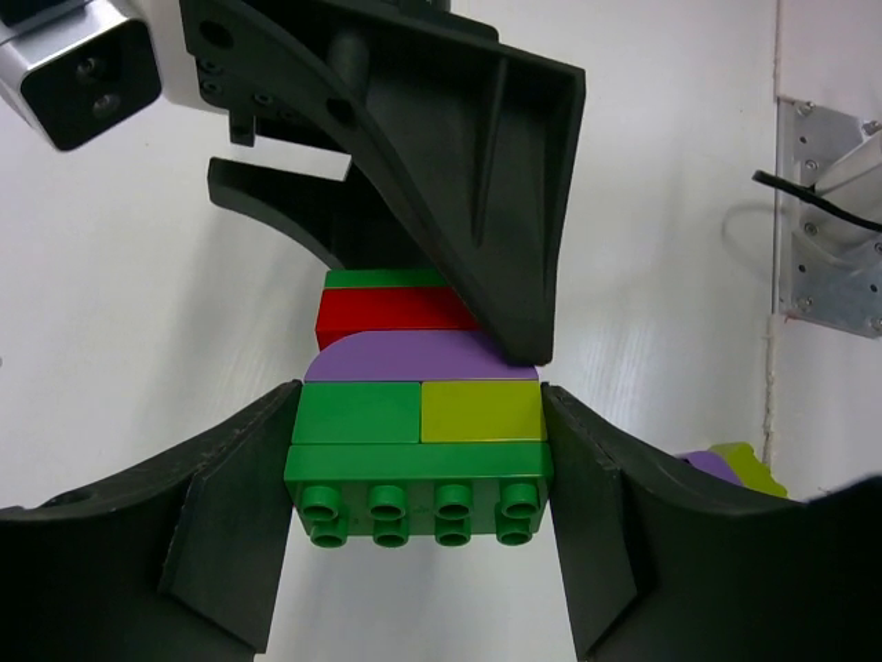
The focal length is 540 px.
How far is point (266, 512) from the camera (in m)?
0.114
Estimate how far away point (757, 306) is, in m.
0.405
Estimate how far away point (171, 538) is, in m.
0.076
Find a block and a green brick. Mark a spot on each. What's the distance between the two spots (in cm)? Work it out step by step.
Block: pixel (473, 413), depth ≈ 13.5 cm
Green brick: pixel (350, 490), depth ≈ 12.7 cm
Gap in the image plane ≈ 3.4 cm
Depth gap = 13.5 - 12.7 = 0.8 cm
Total distance = sqrt(gap in the image plane^2 + depth gap^2) = sqrt(3.4^2 + 0.8^2) = 3.5 cm
